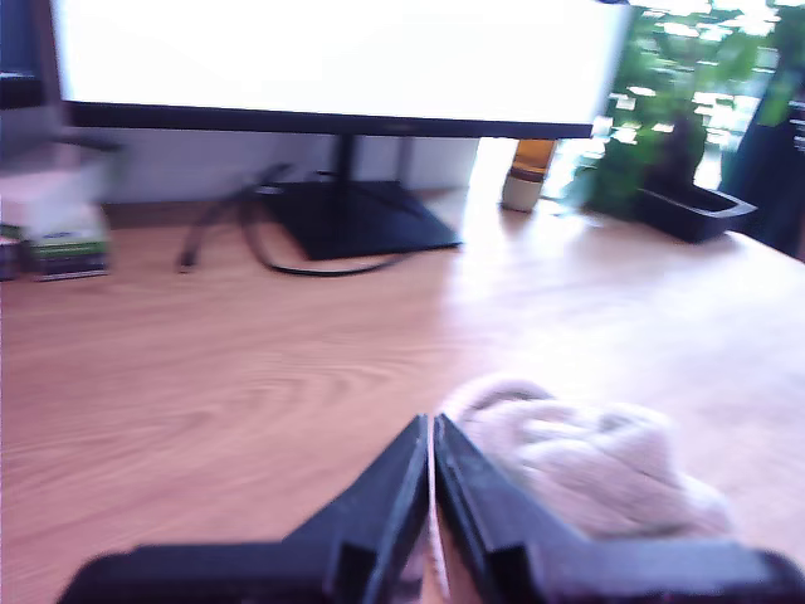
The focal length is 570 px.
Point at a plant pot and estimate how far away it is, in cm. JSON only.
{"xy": [692, 213], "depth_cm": 71.4}
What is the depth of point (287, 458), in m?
0.315
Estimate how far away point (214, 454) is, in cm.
30.9
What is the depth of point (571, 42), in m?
0.601
